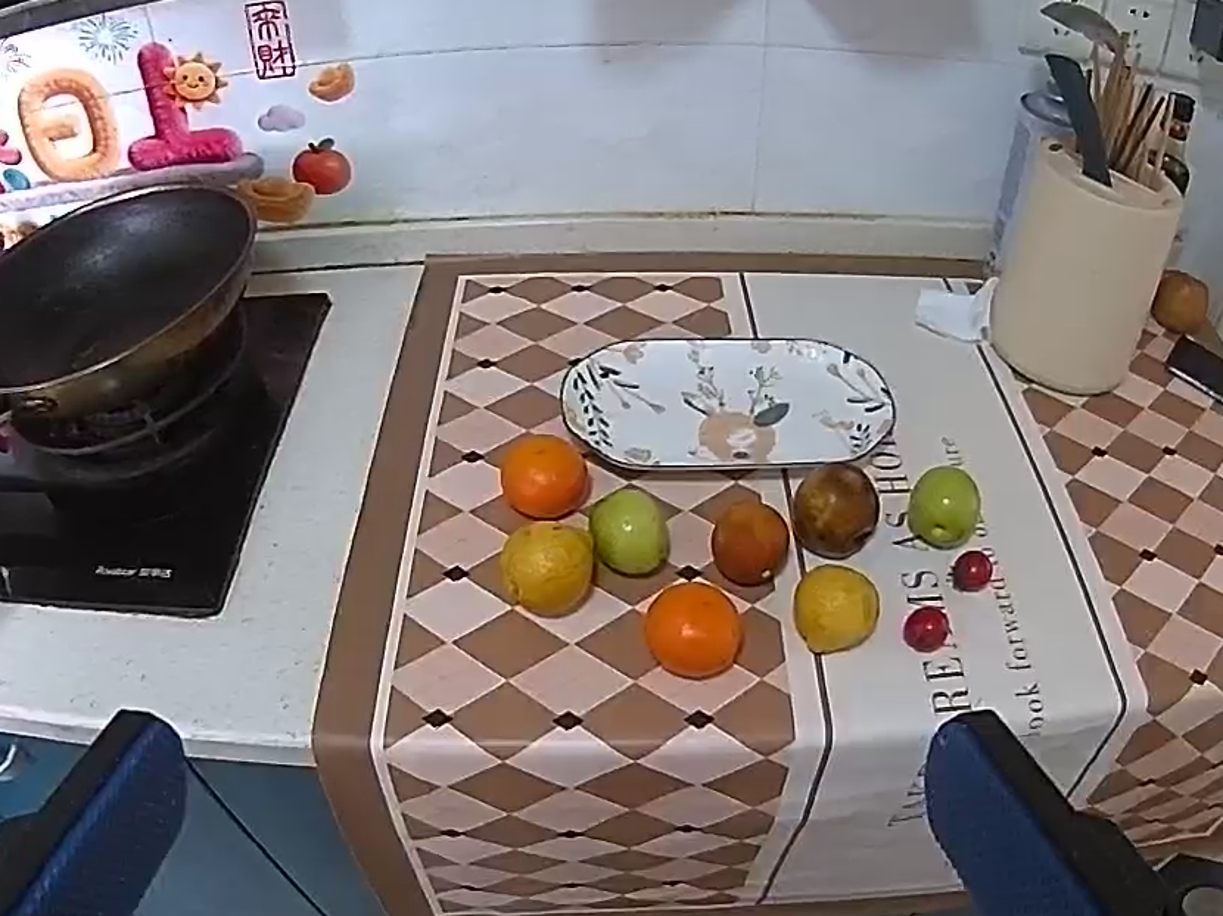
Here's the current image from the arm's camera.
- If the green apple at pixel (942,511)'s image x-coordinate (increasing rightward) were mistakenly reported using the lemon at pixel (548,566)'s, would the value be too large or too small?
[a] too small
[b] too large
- a
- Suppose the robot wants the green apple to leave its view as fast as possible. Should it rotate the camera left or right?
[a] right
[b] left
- b
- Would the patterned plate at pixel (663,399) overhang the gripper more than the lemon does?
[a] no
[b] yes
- b
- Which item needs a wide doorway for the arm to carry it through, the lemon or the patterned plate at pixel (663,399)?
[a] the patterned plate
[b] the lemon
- a
